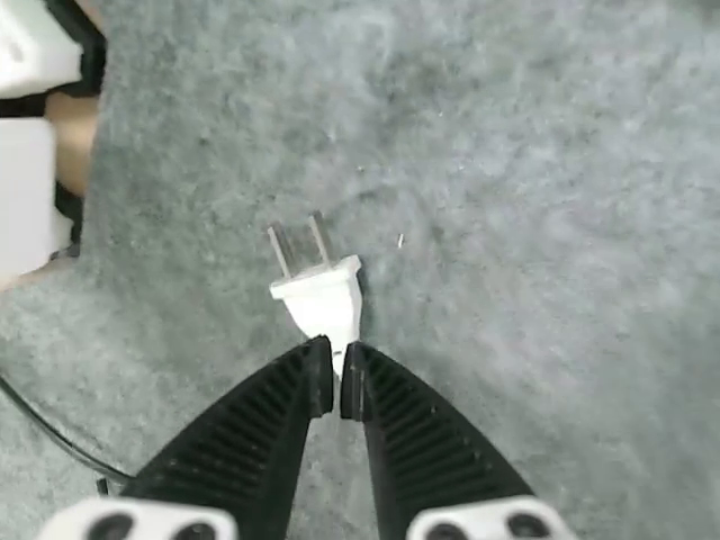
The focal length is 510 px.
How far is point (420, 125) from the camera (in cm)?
12.5
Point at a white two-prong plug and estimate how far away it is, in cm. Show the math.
Position in the image: (321, 295)
Edges: (290, 313), (357, 257)
Span in pixels = sqrt((357 - 290)^2 + (313 - 257)^2) = 87 px
Actual span ≈ 2.5 cm
Distance from the camera = focal length * actual span / span in pixels = 510 * 2.5 / 87 = 14.7 cm
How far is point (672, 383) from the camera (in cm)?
13.0
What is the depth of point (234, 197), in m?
0.147
